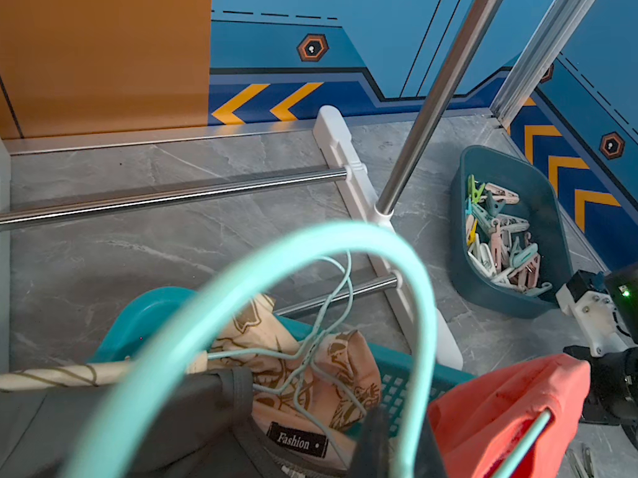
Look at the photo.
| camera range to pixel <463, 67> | 34 cm |
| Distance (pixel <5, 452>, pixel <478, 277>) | 42 cm |
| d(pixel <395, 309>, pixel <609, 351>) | 24 cm |
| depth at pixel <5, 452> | 27 cm |
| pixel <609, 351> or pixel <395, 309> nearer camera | pixel <609, 351> |
